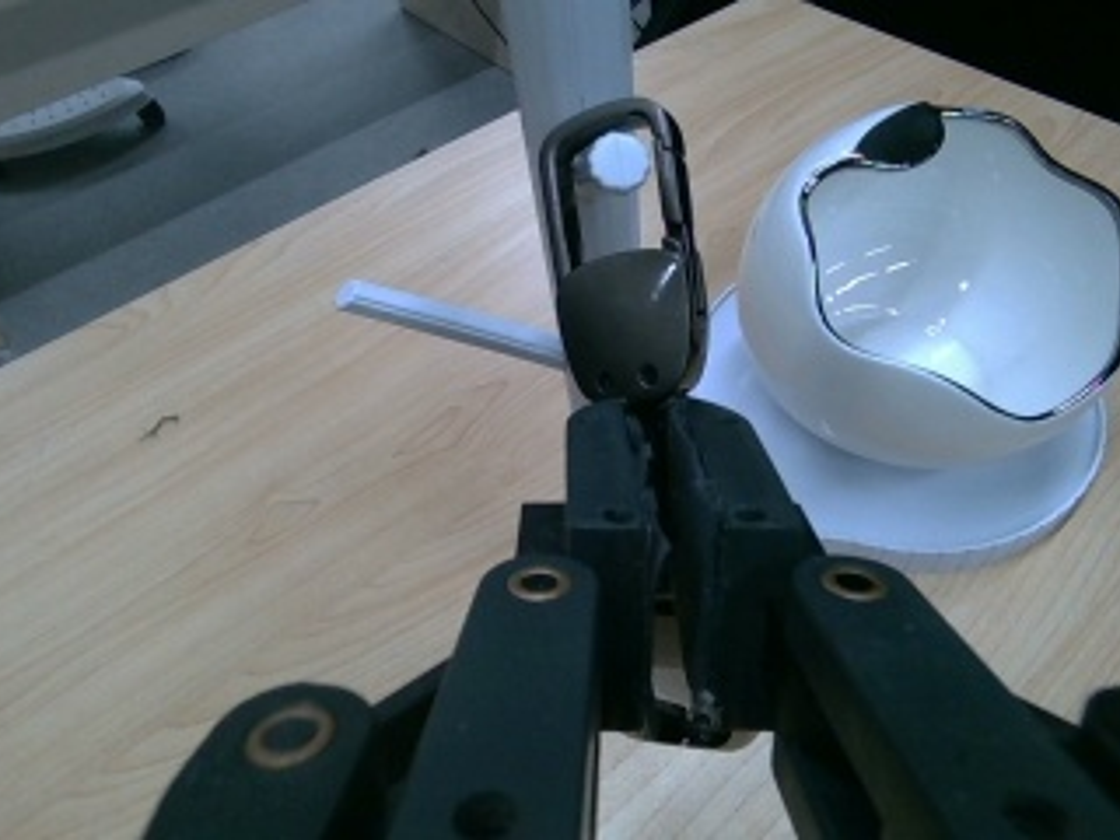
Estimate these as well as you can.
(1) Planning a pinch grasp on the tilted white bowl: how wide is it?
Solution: 12.2 cm
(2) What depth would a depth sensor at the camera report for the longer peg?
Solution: 16.2 cm
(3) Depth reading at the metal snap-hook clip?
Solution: 11.8 cm
